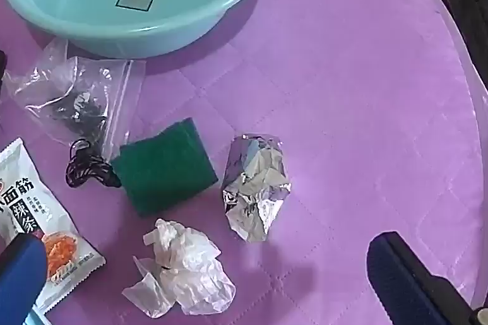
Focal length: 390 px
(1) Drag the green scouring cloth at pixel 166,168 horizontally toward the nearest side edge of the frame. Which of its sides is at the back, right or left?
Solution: right
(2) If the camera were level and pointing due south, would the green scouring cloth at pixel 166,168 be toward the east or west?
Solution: east
